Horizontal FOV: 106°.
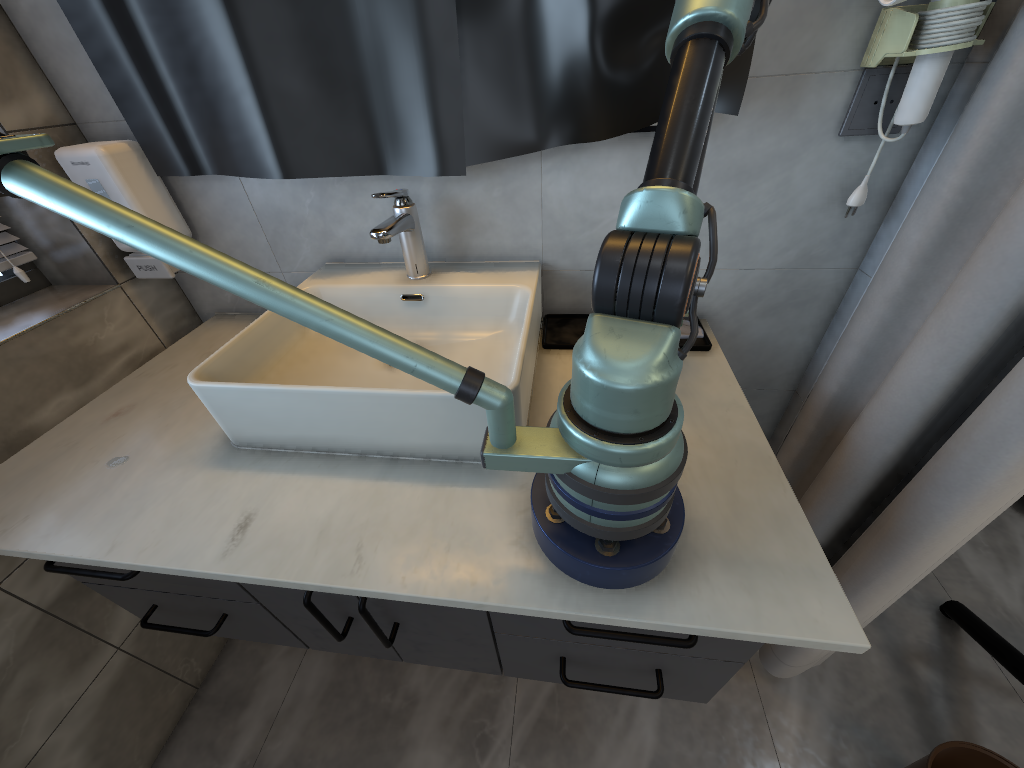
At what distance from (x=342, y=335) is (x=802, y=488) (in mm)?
1056

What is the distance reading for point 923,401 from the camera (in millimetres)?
552

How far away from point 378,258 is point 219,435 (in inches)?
17.86

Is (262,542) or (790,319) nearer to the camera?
(262,542)

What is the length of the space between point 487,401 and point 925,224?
71.3cm

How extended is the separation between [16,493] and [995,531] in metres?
2.390

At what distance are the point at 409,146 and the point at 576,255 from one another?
1.177 feet

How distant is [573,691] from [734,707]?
0.388 metres

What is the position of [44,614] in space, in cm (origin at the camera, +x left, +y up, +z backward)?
(87.1, -43.0, -72.8)

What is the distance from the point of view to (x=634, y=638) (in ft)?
1.511

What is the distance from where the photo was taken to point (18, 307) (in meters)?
0.770

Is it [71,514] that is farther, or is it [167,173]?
[167,173]

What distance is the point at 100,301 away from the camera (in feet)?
2.620

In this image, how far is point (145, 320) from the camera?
885 mm

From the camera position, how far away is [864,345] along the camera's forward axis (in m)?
0.692

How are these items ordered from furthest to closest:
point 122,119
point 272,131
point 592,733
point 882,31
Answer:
1. point 592,733
2. point 122,119
3. point 272,131
4. point 882,31

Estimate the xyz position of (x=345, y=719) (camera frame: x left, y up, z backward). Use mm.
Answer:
(417, -841, -978)

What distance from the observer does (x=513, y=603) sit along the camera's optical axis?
41.5 cm

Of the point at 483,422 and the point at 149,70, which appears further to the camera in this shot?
the point at 149,70

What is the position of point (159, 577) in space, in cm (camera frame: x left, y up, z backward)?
(58.1, -31.9, -64.3)

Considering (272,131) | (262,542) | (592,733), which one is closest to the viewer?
(262,542)

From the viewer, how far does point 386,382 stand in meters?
0.664

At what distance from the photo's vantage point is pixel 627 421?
320 mm
